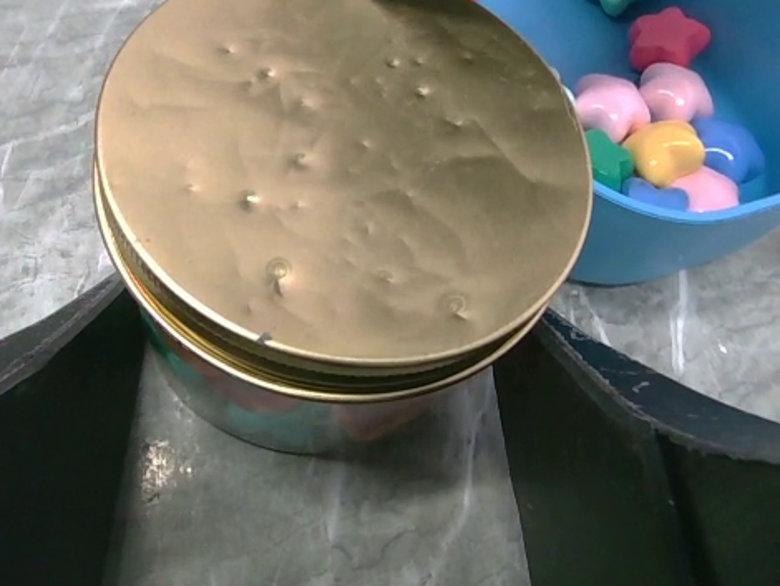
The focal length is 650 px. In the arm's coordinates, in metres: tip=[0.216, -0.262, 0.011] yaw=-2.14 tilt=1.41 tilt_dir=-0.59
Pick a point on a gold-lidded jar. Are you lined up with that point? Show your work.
Gold-lidded jar: at (344, 190)
Spot straight below the gripper: (325, 295)
Gap right in the image: about -0.004 m
Gap up in the image: about -0.006 m, ignoring height (the point only appears above the landing spot because of the viewpoint)
Image right, in the arm's axes = (cos(yaw), sin(yaw)) = (cos(-2.14), sin(-2.14)) = (-0.539, -0.842)
Image up, in the arm's axes = (-sin(yaw), cos(yaw)) = (0.842, -0.539)
Move = gap right * image right + gap up * image up = -0.004 * (-0.539, -0.842) + (-0.006) * (0.842, -0.539) = (-0.003, 0.007) m
New position = tip + move = (0.216, -0.262) + (-0.003, 0.007) = (0.213, -0.255) m
Distance to move = sqrt((-0.003)^2 + 0.007^2) = 0.008 m
Lined up (within 0.02 m)? 0.008 < 0.02, so yes
